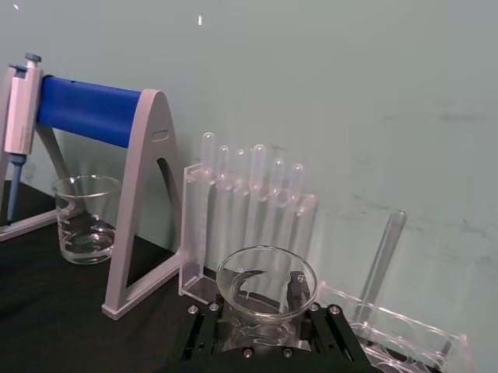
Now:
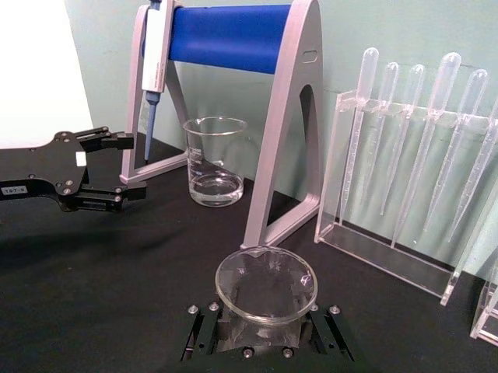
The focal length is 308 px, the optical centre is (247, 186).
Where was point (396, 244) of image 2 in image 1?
[250, 293]
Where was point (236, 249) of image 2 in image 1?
[98, 309]
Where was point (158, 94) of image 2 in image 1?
[24, 156]
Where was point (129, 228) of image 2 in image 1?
out of view
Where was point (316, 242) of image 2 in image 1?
[180, 294]
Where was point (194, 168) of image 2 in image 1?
[63, 227]
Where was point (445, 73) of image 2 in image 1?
[257, 158]
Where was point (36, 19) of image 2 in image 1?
out of view
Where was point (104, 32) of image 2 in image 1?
out of view
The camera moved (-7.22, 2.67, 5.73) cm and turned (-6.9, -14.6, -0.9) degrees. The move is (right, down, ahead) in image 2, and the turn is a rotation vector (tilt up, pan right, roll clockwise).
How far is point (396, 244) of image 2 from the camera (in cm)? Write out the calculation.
Same point in image 1: (250, 293)
Lens distortion: small
Without the rotation = (250, 293) rotated by (6.9, 14.6, 0.9) degrees = (328, 256)
Shift in x = 328 - 396 = -68 px
Pixels from centre = 328 - 247 = 81 px
Depth = (focal length × move right - pixels from centre × move ahead) / shift = (308 × (-7.22) - 81 × 5.73) / (-68) = (-2223.76 - 464.13) / (-68) = -2687.89 / (-68) = 39.5 cm
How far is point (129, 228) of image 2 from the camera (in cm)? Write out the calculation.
Same point in image 1: out of view, so can't triangulate
Estimated depth ≈ 41.5 cm
